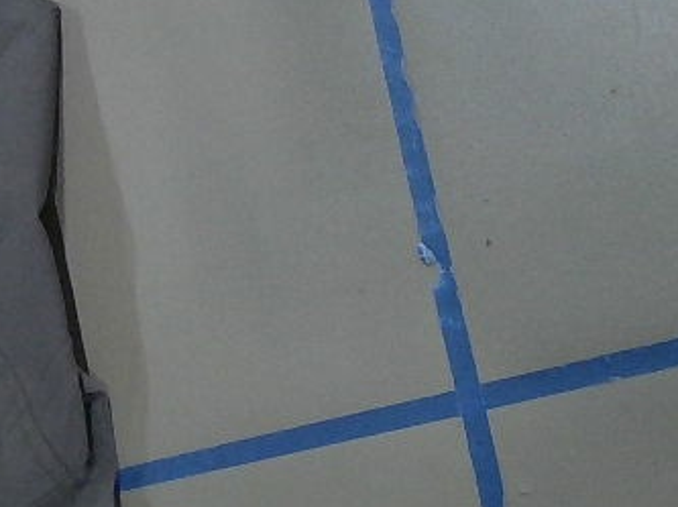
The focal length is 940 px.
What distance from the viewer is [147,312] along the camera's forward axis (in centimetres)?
41.1

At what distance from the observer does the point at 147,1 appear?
1.423ft

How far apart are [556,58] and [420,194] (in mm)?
75

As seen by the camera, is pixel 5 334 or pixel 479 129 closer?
pixel 479 129

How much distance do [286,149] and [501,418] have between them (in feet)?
0.469

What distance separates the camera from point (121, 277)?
0.417m

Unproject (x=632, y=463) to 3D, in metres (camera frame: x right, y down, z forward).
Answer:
(0.106, 0.076, 0.337)

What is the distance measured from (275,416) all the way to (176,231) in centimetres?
9.3

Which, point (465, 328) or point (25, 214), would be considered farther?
point (25, 214)

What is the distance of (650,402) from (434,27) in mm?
171

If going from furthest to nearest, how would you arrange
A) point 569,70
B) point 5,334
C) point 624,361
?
1. point 5,334
2. point 569,70
3. point 624,361

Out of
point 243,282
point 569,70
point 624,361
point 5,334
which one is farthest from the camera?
point 5,334

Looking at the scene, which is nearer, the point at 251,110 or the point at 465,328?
the point at 465,328

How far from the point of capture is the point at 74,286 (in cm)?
42.6

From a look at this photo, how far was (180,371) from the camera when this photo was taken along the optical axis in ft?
1.317

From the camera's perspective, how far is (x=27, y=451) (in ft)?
1.366

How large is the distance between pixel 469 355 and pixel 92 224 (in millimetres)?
181

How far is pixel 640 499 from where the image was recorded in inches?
13.16

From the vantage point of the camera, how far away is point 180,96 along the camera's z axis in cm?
42.1

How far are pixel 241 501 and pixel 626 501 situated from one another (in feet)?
0.499

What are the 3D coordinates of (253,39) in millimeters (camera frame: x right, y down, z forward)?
(-37, -93, 412)

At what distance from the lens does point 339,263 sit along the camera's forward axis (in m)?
0.385

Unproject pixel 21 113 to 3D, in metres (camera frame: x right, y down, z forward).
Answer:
(-0.148, -0.065, 0.444)
